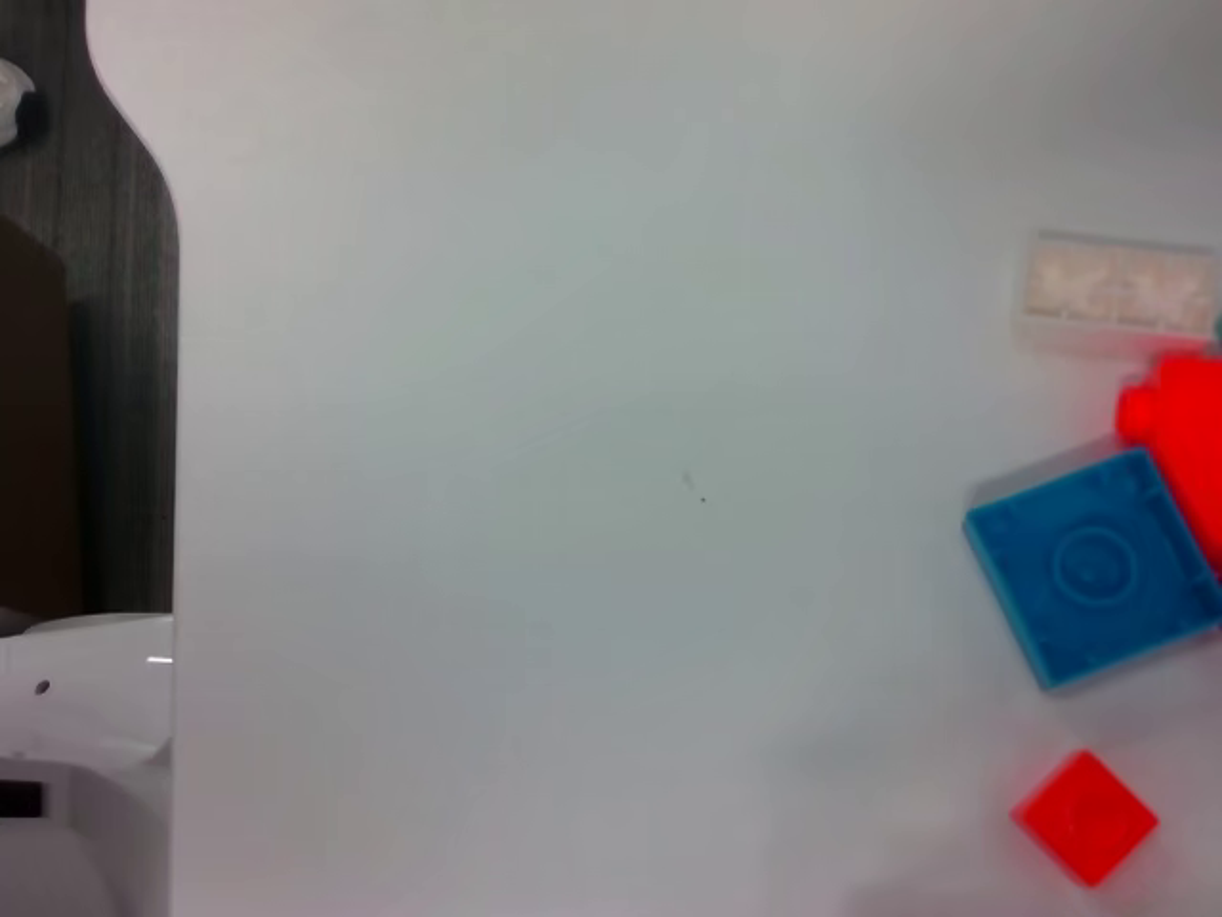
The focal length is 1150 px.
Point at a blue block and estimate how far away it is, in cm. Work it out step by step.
Pixel: (1100, 577)
Edges: (1061, 478), (1132, 658)
Size in pixels = sqrt((1132 - 1061)^2 + (658 - 478)^2) = 193 px
True size: about 3.1 cm
Depth = focal length * true size / size in pixels = 1150 * 3.1 / 193 = 18.5 cm
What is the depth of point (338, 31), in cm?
25.1
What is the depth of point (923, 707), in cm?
19.7
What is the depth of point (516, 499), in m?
0.217
